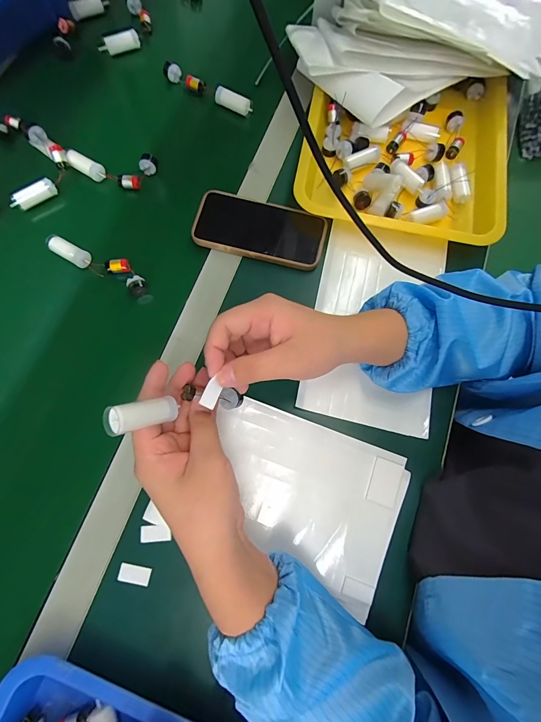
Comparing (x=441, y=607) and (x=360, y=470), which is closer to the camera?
(x=441, y=607)

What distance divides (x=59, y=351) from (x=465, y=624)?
24.71 inches

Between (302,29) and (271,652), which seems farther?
(302,29)

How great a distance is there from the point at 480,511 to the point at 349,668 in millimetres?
160

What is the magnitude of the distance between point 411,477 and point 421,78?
1.642ft

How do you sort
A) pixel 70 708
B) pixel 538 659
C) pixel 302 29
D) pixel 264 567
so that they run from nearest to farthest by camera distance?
pixel 538 659 → pixel 264 567 → pixel 70 708 → pixel 302 29

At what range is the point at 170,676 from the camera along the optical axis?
0.29m

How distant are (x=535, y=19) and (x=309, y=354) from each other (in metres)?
0.61

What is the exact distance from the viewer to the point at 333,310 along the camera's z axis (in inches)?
16.64

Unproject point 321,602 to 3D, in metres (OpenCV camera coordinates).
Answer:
(0.043, 0.206, 0.284)

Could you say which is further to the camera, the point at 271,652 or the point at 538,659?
the point at 271,652

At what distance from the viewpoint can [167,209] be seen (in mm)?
482

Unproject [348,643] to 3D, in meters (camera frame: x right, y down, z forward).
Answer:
(0.061, 0.222, 0.262)

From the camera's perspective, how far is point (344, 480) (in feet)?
1.17

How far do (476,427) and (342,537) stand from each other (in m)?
0.17

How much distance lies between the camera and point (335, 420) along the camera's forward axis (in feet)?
1.21

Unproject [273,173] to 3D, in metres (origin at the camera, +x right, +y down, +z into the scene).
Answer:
(0.005, -0.257, 0.455)

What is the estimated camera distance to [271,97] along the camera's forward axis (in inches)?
19.59

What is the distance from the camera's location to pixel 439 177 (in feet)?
1.43

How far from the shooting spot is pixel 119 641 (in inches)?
11.95

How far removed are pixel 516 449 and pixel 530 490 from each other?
0.116 feet

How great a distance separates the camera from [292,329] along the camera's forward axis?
26.8 cm

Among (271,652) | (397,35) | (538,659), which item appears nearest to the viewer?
(538,659)
